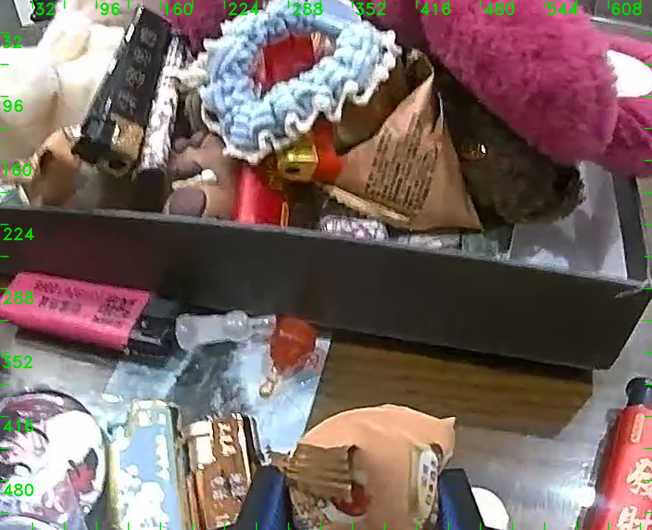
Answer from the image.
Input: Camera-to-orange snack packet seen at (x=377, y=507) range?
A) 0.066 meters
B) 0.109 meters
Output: B) 0.109 meters
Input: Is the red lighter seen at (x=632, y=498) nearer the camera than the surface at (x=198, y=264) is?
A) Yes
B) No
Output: A) Yes
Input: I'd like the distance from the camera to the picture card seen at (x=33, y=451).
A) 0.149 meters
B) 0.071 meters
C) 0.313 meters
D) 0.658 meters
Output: A) 0.149 meters
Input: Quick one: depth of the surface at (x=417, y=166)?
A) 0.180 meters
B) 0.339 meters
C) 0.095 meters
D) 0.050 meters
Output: A) 0.180 meters
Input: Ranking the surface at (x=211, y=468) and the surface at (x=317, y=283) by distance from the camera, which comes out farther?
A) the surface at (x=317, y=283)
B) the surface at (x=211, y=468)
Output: A) the surface at (x=317, y=283)
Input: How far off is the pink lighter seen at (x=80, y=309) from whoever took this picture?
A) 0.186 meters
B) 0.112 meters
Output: A) 0.186 meters
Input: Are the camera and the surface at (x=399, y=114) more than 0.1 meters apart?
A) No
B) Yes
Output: B) Yes
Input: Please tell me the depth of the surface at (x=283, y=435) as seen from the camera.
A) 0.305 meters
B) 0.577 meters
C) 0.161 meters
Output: C) 0.161 meters
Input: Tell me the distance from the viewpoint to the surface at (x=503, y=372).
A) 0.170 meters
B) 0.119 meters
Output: A) 0.170 meters
